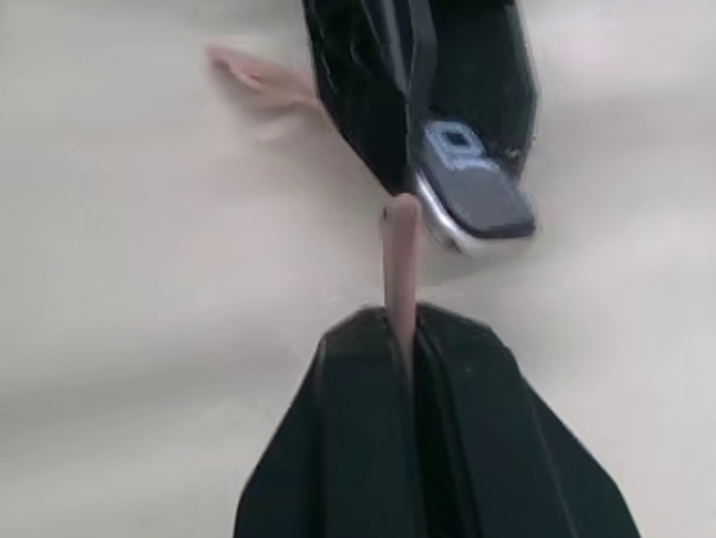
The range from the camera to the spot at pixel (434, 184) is 15.8 cm.
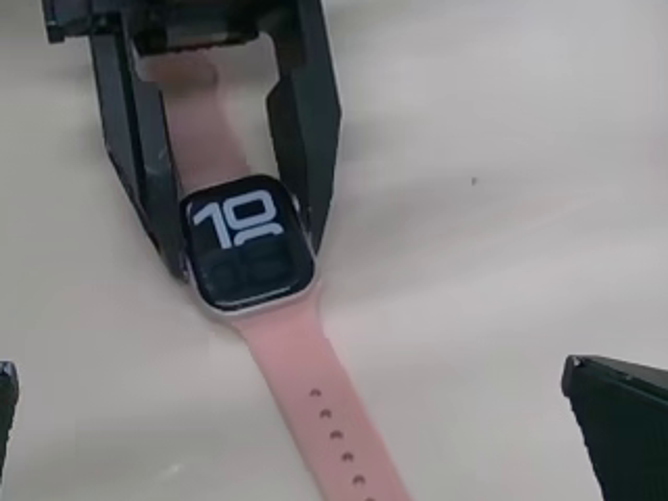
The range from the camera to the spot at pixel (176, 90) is 27.2 cm.
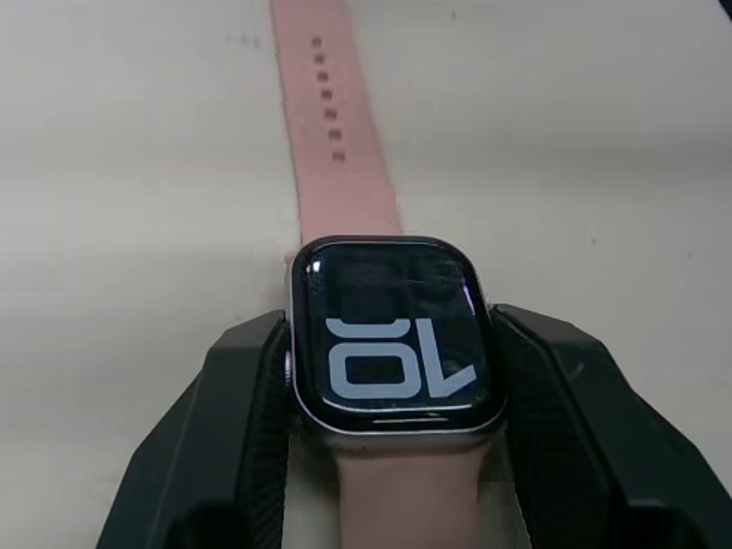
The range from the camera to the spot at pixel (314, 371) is 8.7 cm.
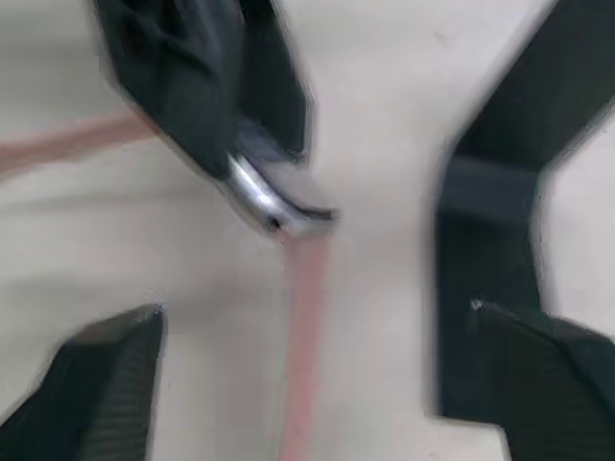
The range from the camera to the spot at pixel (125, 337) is 7.7 cm.
